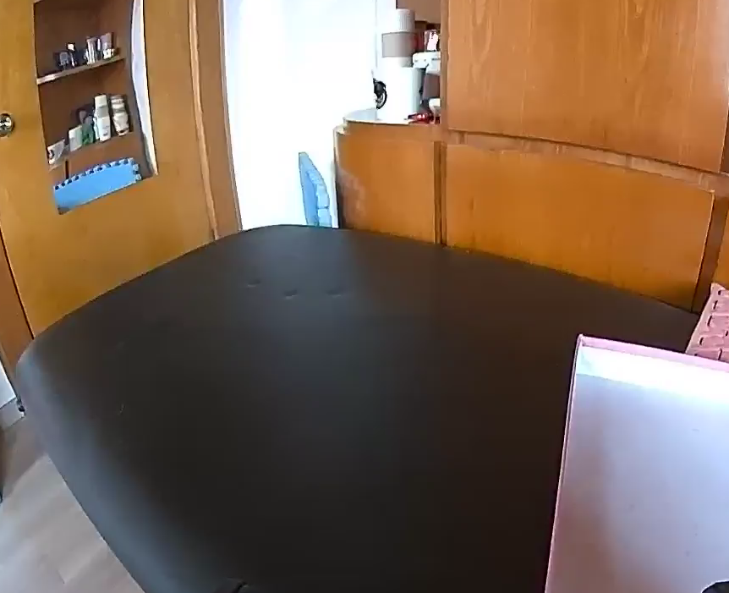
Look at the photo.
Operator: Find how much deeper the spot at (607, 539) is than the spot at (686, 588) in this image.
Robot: 0.036 m
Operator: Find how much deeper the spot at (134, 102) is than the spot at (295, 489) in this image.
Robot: 2.018 m
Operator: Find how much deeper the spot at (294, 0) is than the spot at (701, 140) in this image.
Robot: 0.983 m
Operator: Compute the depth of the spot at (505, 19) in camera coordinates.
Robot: 0.587 m
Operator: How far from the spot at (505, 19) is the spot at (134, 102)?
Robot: 2.311 m
